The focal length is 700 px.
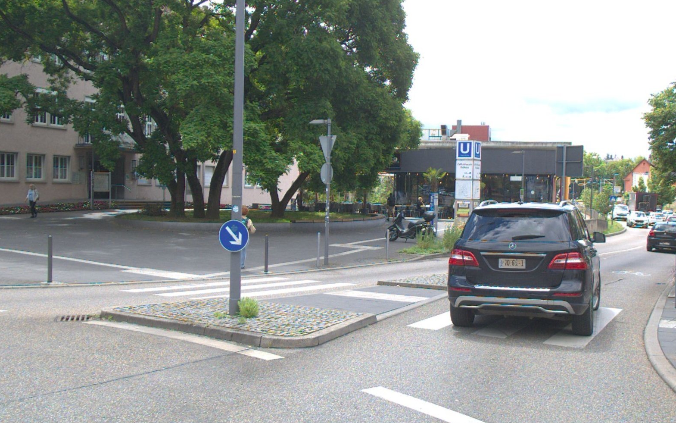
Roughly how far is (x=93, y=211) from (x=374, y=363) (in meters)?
36.1

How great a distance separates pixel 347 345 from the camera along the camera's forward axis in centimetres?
831

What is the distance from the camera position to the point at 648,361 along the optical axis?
25.0 feet

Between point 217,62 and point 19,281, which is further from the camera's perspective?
point 217,62

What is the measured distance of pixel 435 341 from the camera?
876 centimetres

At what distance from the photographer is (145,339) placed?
8500mm

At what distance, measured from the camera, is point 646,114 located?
16294mm

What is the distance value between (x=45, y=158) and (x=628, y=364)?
136ft

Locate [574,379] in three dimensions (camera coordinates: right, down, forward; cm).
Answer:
(233, 158, 679)

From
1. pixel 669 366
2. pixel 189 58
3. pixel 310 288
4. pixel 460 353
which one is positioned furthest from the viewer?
pixel 189 58

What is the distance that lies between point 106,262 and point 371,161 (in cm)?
1440

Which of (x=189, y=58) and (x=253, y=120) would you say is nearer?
(x=189, y=58)

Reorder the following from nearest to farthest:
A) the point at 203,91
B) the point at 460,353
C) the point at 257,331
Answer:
the point at 460,353 < the point at 257,331 < the point at 203,91

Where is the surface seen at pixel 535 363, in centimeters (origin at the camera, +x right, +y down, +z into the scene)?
(215, 158, 751)

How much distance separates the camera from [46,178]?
42936 millimetres

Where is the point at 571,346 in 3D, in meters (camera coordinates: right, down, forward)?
(2.89, 1.59, 8.54)

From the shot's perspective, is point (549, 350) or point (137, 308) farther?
point (137, 308)

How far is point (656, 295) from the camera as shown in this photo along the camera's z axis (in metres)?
14.6

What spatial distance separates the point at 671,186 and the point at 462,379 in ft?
40.1

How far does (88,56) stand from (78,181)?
13.4 m

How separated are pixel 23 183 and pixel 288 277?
29642 mm

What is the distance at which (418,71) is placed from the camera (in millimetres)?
32742

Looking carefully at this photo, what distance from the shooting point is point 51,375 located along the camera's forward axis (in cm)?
661
